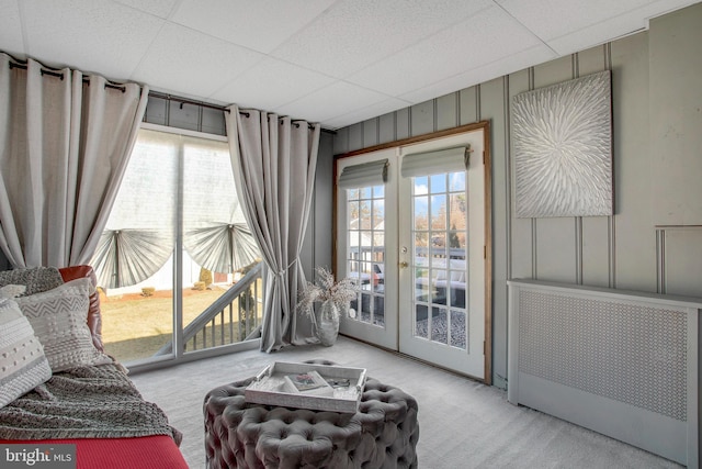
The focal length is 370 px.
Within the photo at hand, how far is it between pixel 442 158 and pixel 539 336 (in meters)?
1.59

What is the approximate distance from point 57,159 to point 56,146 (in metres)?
0.10

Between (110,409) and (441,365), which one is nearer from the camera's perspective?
(110,409)

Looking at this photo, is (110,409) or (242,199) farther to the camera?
(242,199)

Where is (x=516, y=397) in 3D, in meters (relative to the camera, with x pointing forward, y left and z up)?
(2.59, -1.15, -1.13)

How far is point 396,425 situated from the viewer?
5.08 ft

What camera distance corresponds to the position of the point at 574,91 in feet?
8.14

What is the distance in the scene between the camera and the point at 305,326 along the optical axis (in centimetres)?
410

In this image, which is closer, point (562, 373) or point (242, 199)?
point (562, 373)

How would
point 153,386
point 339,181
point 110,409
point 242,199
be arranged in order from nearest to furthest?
1. point 110,409
2. point 153,386
3. point 242,199
4. point 339,181

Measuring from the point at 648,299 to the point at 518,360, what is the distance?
89cm

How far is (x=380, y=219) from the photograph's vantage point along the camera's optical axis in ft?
12.8

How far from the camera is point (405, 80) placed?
9.66ft

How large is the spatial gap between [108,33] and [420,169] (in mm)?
2468

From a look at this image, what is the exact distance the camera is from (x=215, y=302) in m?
3.73

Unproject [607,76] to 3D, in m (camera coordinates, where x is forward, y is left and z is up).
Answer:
(2.34, -1.61, 0.99)

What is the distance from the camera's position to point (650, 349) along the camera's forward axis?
6.73ft

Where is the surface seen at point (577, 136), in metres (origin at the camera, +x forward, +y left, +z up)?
(2.47, -1.50, 0.65)

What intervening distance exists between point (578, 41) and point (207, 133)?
3.04 meters

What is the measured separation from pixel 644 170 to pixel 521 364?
1439 millimetres

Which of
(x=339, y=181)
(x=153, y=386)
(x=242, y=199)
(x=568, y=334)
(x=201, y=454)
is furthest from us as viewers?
(x=339, y=181)

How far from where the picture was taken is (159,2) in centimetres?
194

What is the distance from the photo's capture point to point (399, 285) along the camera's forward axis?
3.71 m
